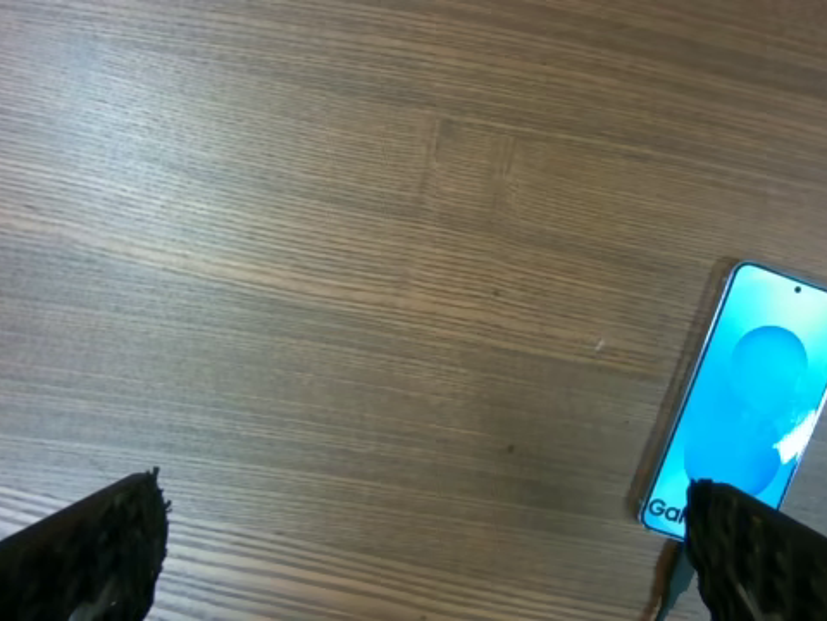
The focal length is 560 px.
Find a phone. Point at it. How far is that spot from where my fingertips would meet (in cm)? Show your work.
Where the fingertips would meet: pixel (431, 510), depth ≈ 9.5 cm
Phone: pixel (783, 321), depth ≈ 28.0 cm
Ahead = object depth − fingertip depth = 28.0 − 9.5 = 18.5 cm
Right of the fingertips ≈ 17.6 cm
Down from the fingertips ≈ -2.9 cm
Total distance = √(ahead² + right² + down²) = √(18.5² + 17.6² + (-2.9)²) = 25.7 cm
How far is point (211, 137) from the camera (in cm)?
26.5
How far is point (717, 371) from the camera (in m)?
0.28
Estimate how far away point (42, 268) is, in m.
0.27
